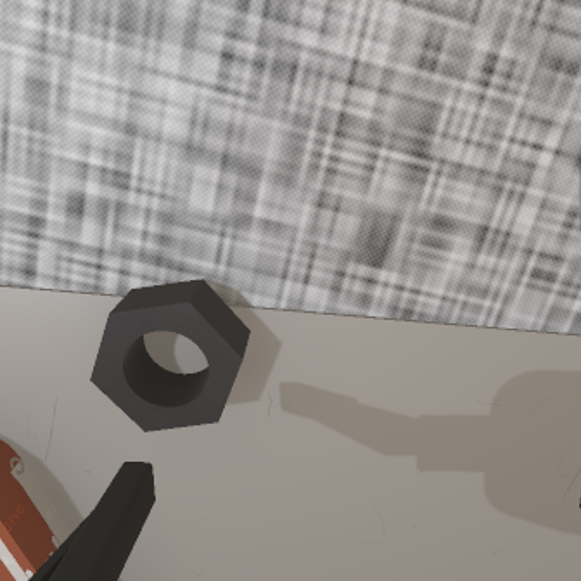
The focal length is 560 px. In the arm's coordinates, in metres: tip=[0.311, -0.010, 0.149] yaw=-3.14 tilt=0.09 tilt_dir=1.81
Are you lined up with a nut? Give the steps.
Nut: at (161, 386)
Spot straight below the gripper: (350, 357)
Offset right in the picture ≈ -0.059 m
Offset up in the picture ≈ -0.006 m
Picture right, in the arm's axes = (cos(yaw), sin(yaw)) = (cos(-3.14), sin(-3.14)) = (-1.000, -0.002)
Picture up, in the arm's axes = (-sin(yaw), cos(yaw)) = (0.002, -1.000)
Move = offset right · picture right + offset up · picture up = -0.059 · (-1.000, -0.002) + (-0.006) · (0.002, -1.000) = (0.059, 0.006) m
Target = tip + move = (0.311, -0.010) + (0.059, 0.006) = (0.370, -0.004) m
Distance to move = √(0.059² + 0.006²) = 0.059 m
Lined up (within 0.02 m)? 0.059 ≥ 0.02, so no
